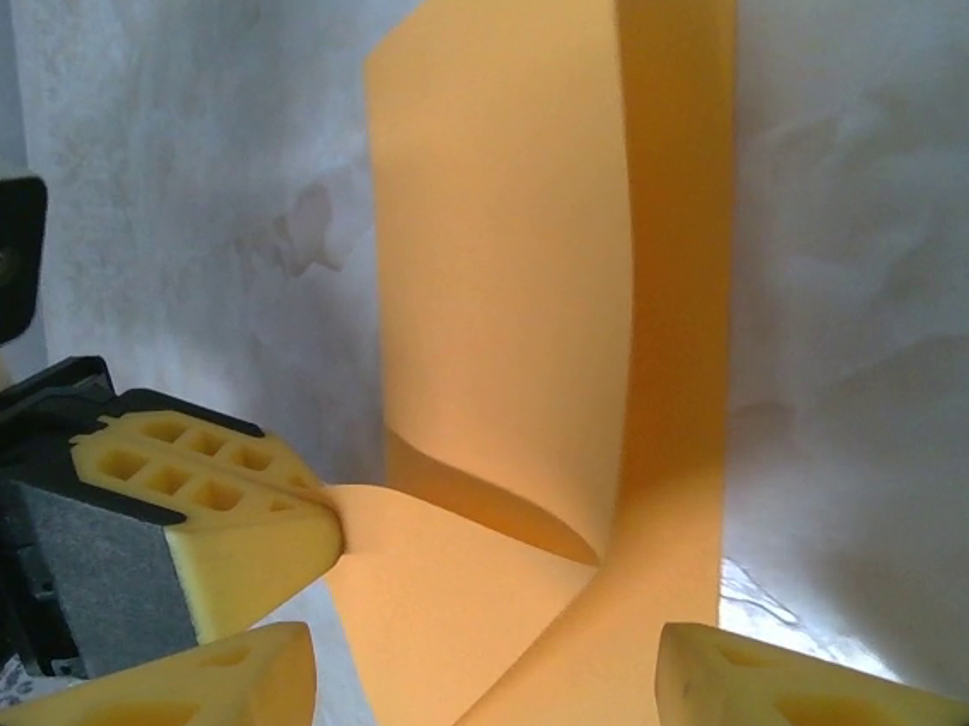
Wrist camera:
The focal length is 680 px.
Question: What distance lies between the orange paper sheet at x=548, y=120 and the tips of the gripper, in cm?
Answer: 9.7 centimetres

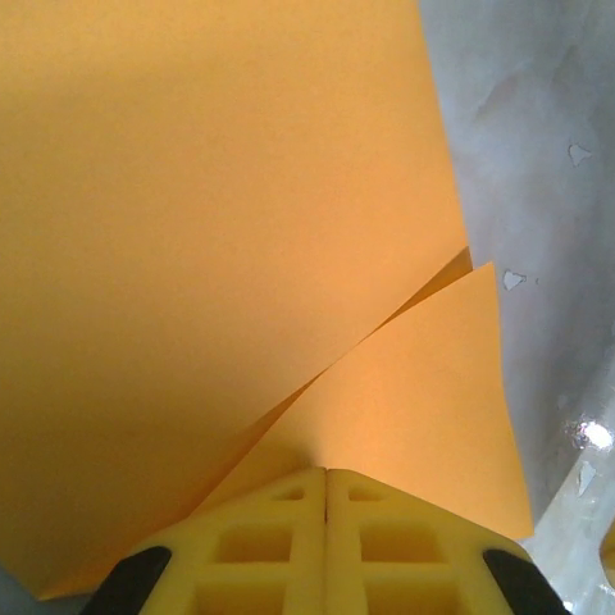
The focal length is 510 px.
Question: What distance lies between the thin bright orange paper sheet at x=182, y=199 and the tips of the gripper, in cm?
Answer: 5.9 centimetres

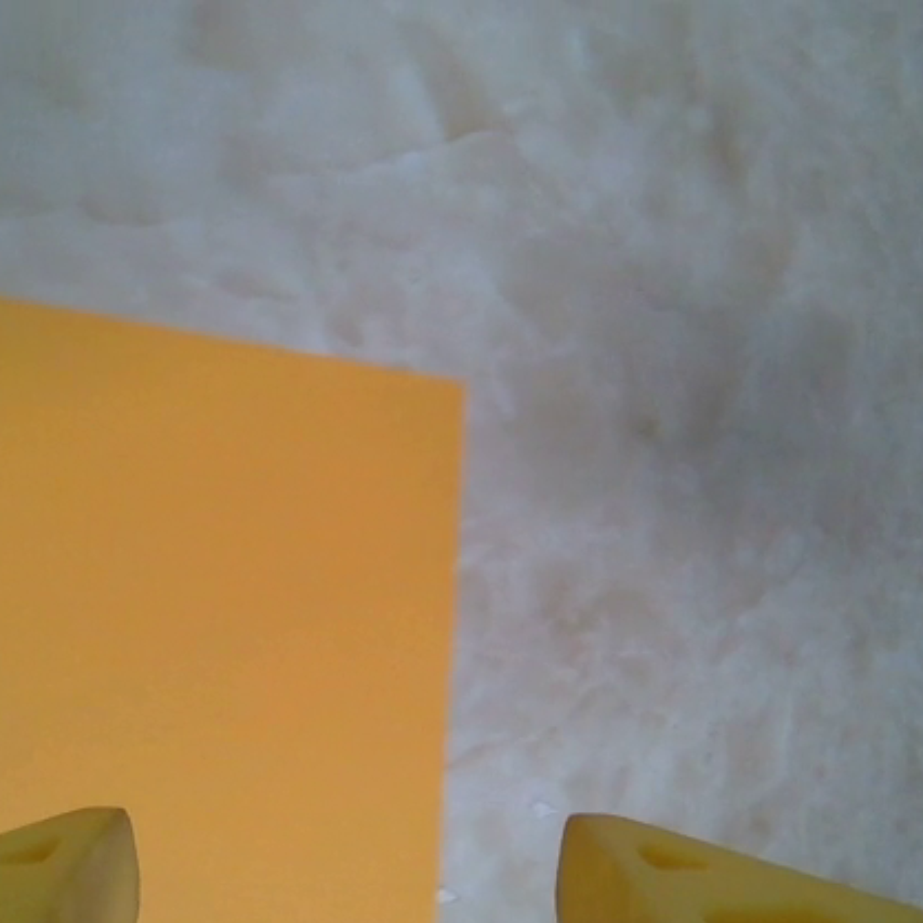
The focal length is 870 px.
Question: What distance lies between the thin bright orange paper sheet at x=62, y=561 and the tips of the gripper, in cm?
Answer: 13.0 centimetres

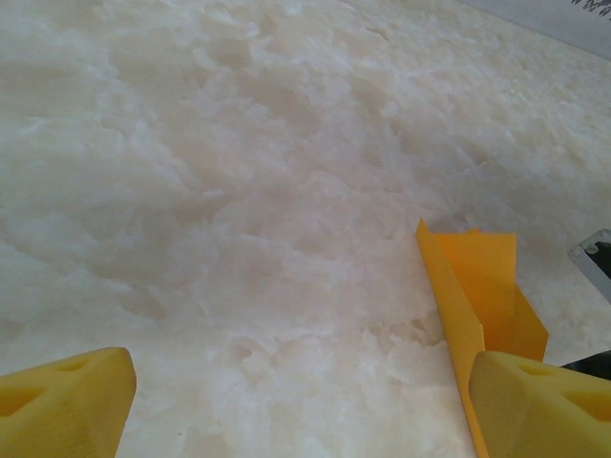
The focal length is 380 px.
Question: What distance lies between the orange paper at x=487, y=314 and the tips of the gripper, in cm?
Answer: 24.3 centimetres

